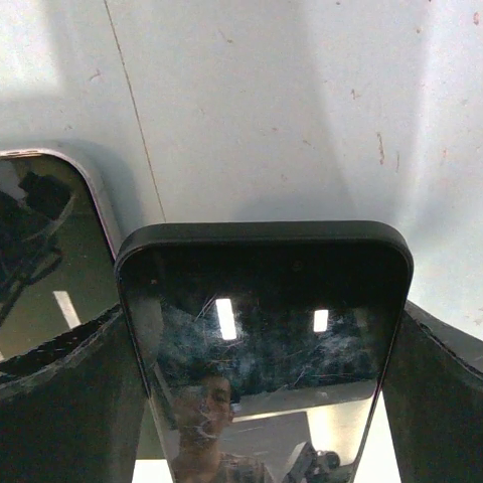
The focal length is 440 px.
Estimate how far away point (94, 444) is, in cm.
9.2
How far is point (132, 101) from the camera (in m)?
0.119
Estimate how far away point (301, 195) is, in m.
0.131
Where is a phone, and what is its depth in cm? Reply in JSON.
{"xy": [264, 302], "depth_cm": 10.5}
